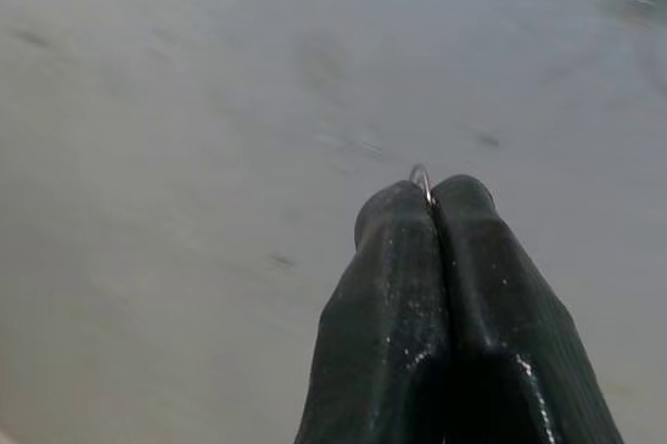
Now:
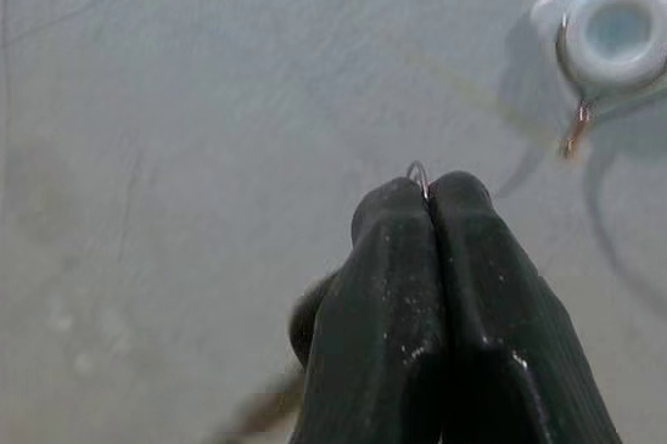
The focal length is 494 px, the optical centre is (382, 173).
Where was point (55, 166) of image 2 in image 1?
[315, 56]
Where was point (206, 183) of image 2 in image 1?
[410, 60]
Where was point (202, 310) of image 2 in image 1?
[403, 132]
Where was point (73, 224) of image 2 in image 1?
[324, 89]
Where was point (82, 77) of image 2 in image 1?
[338, 4]
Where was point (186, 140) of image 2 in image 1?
[400, 37]
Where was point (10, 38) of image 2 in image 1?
out of view
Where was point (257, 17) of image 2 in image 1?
out of view
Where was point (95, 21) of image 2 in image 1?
out of view
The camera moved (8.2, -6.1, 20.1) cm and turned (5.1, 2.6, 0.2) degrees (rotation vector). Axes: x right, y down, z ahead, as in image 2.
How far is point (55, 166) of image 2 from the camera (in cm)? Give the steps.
In image 1: (315, 56)
Lens distortion: small
With the camera's turn undone = (315, 56) rotated by (-5.1, -2.6, -0.2) degrees = (293, 101)
Parallax in x = 293 - 55 = 238 px
Pixels from centre = 293 - 382 = -89 px
Depth = (focal length * move right - pixels from centre * move ahead) / parallax = (494 * 8.2 - (-89) * 20.1) / 238 = (4050.8 - (-1788.9)) / 238 = 5839.7 / 238 = 24.5 cm
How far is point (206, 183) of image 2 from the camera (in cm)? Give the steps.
In image 1: (410, 60)
Lens distortion: small
With the camera's turn undone = (410, 60) rotated by (-5.1, -2.6, -0.2) degrees = (387, 106)
Parallax in x = 387 - 206 = 181 px
Pixels from centre = 387 - 382 = 5 px
Depth = (focal length * move right - pixels from centre * move ahead) / parallax = (494 * 8.2 - 5 * 20.1) / 181 = (4050.8 - 100.5) / 181 = 3950.3 / 181 = 21.8 cm
